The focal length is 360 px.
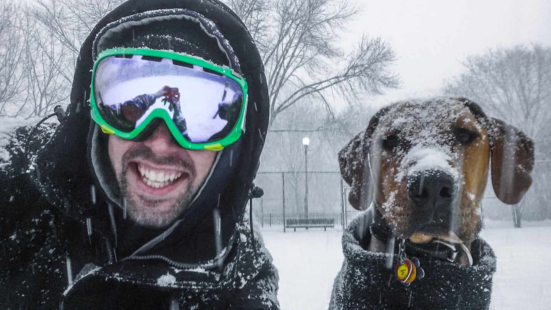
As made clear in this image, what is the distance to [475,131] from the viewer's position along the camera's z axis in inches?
87.9

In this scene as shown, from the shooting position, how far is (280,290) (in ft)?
16.5

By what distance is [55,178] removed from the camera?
1935 millimetres

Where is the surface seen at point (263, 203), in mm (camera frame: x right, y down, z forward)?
(-952, 3689, 27500)

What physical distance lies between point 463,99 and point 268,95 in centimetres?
132

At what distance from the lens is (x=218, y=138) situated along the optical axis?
6.68ft

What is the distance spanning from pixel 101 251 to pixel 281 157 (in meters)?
29.0

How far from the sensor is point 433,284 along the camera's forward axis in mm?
2070

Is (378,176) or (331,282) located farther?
(331,282)

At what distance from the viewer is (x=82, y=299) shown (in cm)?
172

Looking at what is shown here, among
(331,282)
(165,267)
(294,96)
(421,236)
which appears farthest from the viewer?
(294,96)

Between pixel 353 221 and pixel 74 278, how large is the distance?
6.40 ft

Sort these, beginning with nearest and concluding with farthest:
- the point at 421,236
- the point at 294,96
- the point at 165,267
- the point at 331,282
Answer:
the point at 165,267 → the point at 421,236 → the point at 331,282 → the point at 294,96

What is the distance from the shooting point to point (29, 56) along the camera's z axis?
39.1 feet

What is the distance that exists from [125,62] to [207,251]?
3.68ft

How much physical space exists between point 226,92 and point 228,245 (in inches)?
34.6

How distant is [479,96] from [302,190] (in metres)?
18.0

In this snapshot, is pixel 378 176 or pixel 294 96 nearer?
pixel 378 176

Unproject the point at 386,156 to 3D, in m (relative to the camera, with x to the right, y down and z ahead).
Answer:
(0.74, 0.01, 2.38)

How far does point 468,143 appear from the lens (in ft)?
7.33

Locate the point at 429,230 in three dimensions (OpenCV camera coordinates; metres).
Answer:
(0.90, 0.44, 2.09)

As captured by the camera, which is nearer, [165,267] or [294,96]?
[165,267]

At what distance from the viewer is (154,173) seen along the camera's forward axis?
77.4 inches
